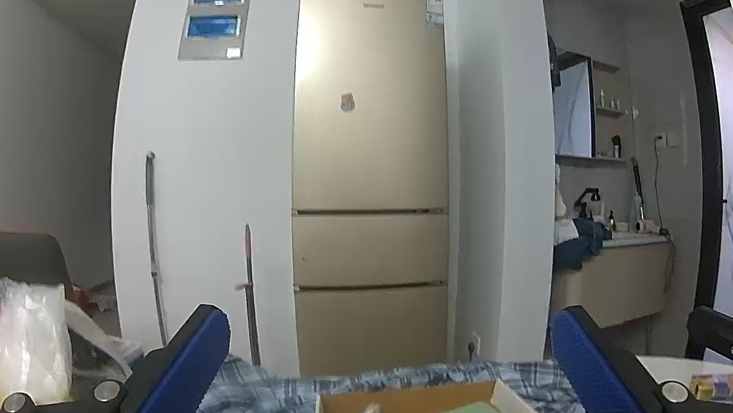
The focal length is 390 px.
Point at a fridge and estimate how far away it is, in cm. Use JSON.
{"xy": [372, 91], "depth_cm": 126.0}
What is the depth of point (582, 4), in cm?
203.9
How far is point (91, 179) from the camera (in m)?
2.843
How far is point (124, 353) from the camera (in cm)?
45.9
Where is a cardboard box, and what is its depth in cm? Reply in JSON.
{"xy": [414, 409], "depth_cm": 44.8}
